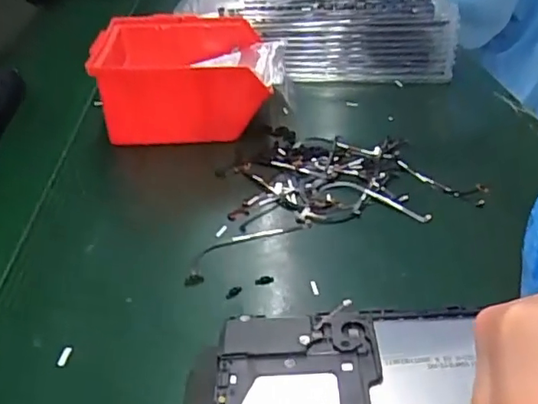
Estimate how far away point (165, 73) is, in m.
0.46
